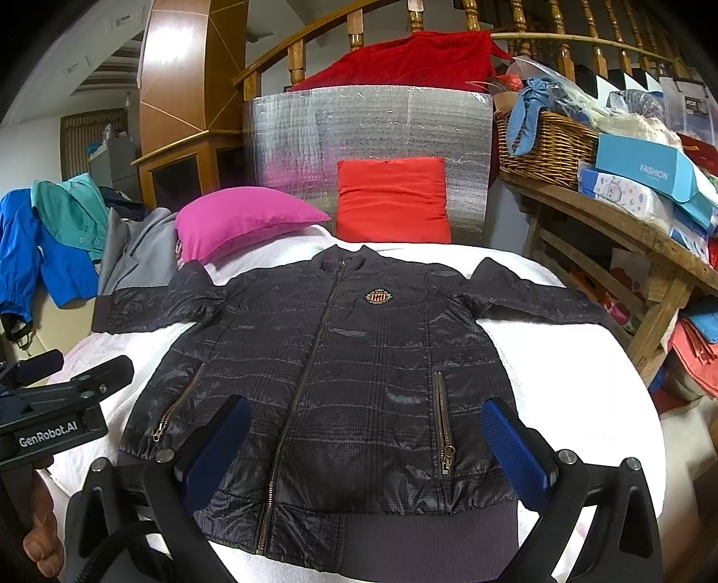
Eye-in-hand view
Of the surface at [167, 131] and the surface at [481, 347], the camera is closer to the surface at [481, 347].
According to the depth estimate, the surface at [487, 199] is 102.3 centimetres from the camera.
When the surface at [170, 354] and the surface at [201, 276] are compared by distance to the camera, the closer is the surface at [170, 354].
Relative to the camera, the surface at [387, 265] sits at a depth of 62.9 centimetres.
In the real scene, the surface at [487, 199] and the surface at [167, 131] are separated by 136.2 centimetres, point to point.
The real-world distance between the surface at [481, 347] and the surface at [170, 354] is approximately 48.3 centimetres.
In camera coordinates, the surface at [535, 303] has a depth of 44.4 centimetres.
